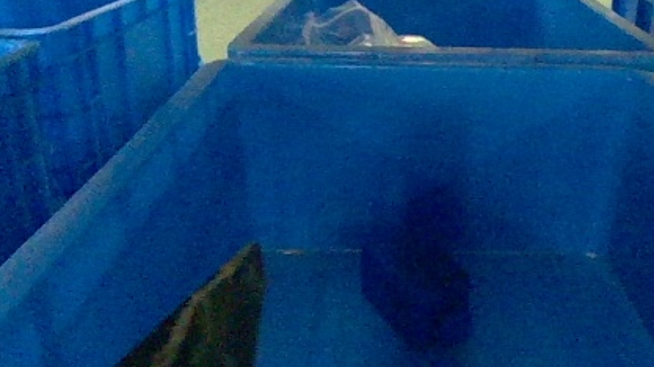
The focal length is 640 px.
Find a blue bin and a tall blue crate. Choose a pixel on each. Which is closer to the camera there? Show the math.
Blue bin: pixel (115, 33), depth ~ 64.4 cm
Tall blue crate: pixel (559, 27), depth ~ 77.9 cm
Depths: 64.4 < 77.9
Answer: blue bin
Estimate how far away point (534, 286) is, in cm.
46.8
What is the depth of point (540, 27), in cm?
86.6
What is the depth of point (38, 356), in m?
0.206
